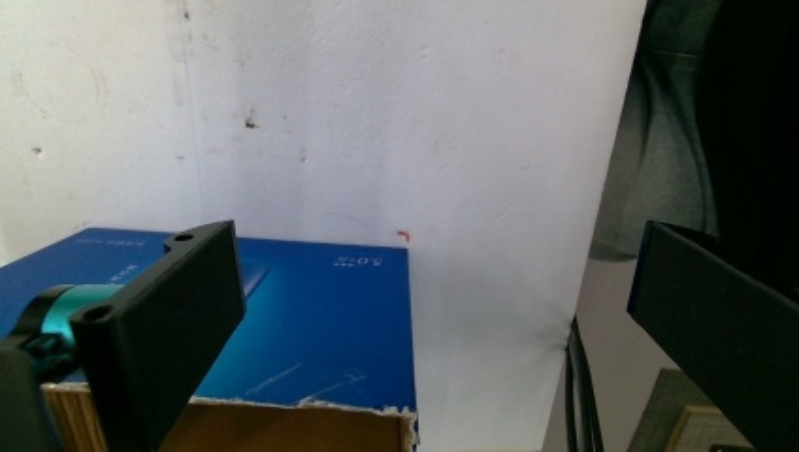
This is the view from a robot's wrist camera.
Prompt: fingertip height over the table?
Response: The tool tip's height over the table is 0.185 m.

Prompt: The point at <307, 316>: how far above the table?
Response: The point at <307, 316> is 0.100 m above the table.

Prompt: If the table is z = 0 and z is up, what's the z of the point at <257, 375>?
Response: The point at <257, 375> is 0.147 m above the table.

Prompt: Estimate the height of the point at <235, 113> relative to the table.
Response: Measured up from the table, the point at <235, 113> is at 0.000 m.

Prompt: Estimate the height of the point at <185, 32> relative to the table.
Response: Relative to the table, the height of the point at <185, 32> is 0.000 m.

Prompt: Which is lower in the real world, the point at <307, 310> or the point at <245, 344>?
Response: Of the point at <307, 310> and the point at <245, 344>, the point at <307, 310> is lower.

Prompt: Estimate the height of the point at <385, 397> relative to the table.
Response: Measured up from the table, the point at <385, 397> is at 0.155 m.

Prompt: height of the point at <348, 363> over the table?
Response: Relative to the table, the height of the point at <348, 363> is 0.136 m.

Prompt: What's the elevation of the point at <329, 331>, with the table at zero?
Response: The point at <329, 331> is 0.113 m above the table.

